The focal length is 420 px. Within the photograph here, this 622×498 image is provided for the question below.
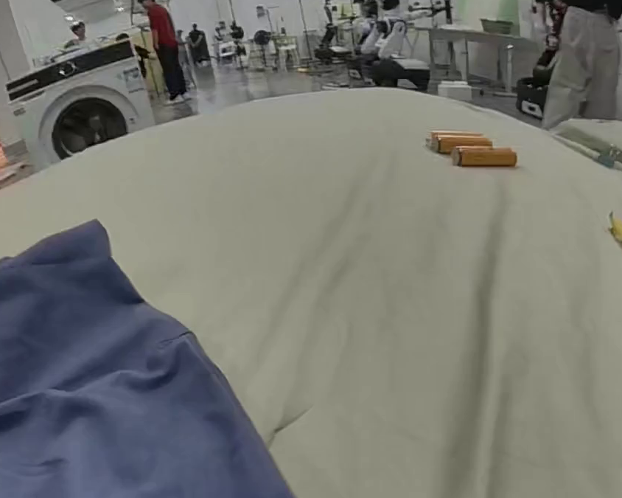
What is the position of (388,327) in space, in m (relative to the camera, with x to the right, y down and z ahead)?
(0.039, 0.038, 0.208)

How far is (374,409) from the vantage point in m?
0.162

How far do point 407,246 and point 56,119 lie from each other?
1.879 metres

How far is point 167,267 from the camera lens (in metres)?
0.288

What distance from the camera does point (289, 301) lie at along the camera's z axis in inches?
9.24

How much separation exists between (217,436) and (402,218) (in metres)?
0.224

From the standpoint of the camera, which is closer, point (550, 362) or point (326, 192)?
point (550, 362)

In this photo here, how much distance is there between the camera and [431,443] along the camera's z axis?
0.145m

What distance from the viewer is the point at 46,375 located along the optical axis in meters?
0.176

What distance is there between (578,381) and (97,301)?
0.255 m

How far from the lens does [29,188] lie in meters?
0.620

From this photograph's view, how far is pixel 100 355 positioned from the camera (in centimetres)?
18.6

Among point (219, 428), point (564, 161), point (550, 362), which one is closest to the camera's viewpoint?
point (219, 428)

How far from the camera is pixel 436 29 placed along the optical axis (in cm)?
442.4

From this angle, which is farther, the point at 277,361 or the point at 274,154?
the point at 274,154

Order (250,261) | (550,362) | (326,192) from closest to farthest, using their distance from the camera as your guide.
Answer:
1. (550,362)
2. (250,261)
3. (326,192)

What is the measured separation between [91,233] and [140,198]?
0.210 m

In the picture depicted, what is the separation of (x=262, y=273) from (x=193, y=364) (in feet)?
0.327

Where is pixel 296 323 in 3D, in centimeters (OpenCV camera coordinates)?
(-0.7, 3.9, 21.7)

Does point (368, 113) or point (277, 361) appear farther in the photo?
point (368, 113)

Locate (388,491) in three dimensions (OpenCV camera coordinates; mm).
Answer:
(30, 82, 128)

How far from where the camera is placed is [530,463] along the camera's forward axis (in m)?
0.132

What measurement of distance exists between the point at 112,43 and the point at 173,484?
6.397 feet
